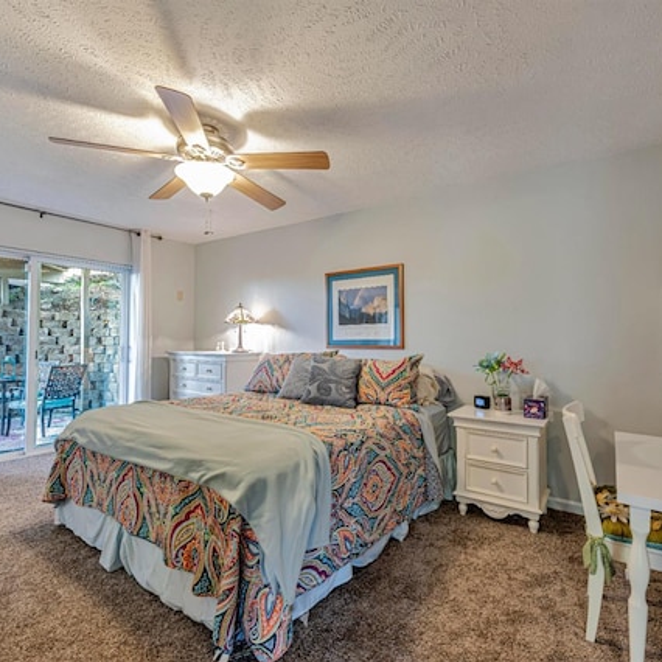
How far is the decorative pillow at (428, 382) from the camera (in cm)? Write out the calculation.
Endpoints: (423, 363), (423, 405)
Physical size ≈ 31.2 cm
Apparent size = 405 - 363 = 42 px
Focal length ≈ 420 px
Distance from the camera = focal length × physical size / apparent size = 420 × 31.2 / 42 = 312.0 cm
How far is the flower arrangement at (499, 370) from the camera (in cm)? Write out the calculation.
Endpoints: (486, 383), (522, 358)
Physical size ≈ 30.1 cm
Apparent size = √((522 - 486)² + (383 - 358)²) = 44 px
Distance from the camera = focal length × physical size / apparent size = 420 × 30.1 / 44 = 287.3 cm
